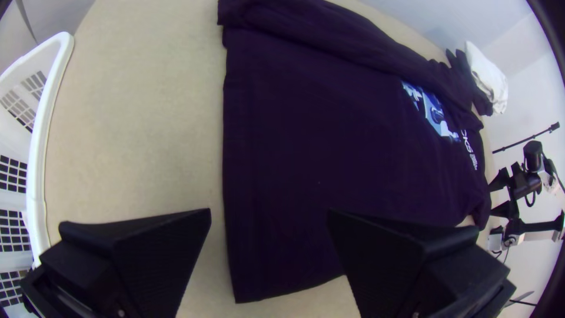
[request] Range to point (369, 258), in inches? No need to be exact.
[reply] That's 3 inches.
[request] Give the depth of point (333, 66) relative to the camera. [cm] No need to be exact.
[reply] Maybe 21 centimeters.
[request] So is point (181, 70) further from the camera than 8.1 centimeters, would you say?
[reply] yes
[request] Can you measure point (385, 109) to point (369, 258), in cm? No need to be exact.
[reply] My estimate is 21 centimeters.
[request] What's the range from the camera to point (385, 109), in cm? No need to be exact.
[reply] 21 centimeters or so.
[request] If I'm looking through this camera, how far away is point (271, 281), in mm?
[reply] Roughly 142 millimeters.
